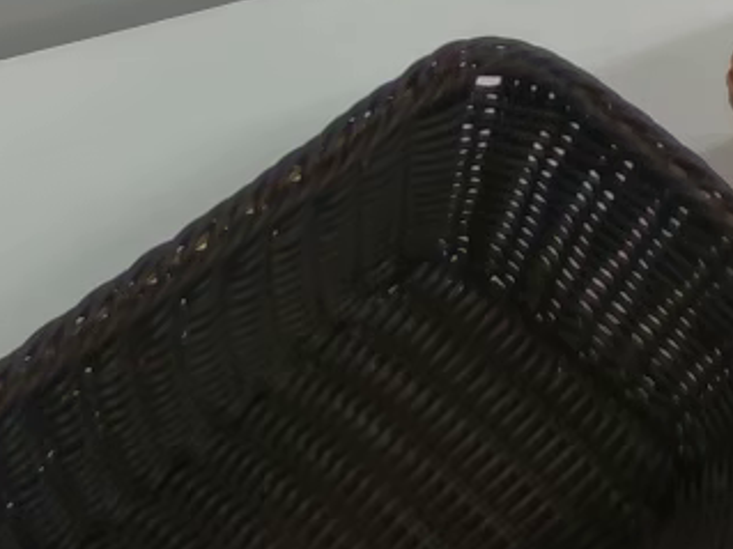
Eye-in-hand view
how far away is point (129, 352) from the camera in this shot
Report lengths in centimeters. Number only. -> 44.2
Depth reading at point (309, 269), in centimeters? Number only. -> 50.6
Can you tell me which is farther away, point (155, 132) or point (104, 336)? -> point (155, 132)
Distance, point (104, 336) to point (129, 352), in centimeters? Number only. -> 2.1
